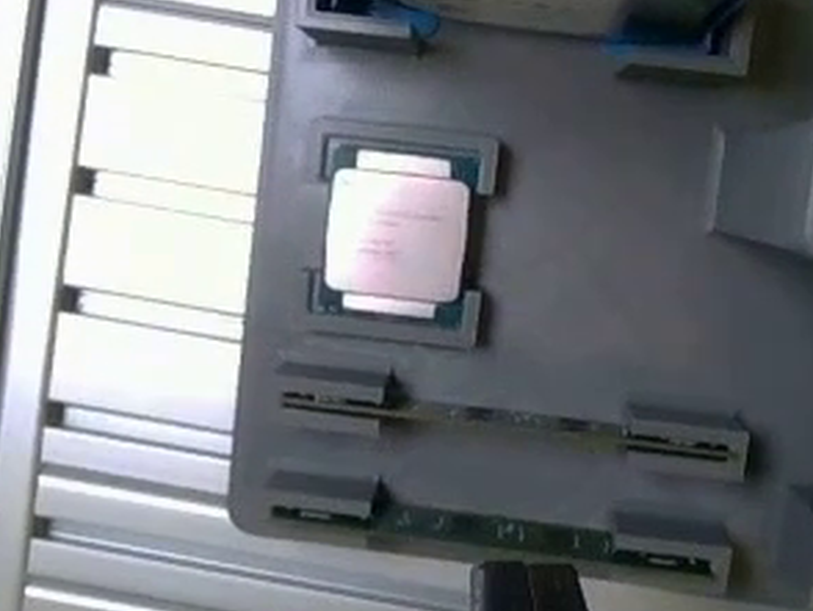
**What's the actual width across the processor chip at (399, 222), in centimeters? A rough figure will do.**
4 cm.

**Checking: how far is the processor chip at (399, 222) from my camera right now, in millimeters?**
330 mm.

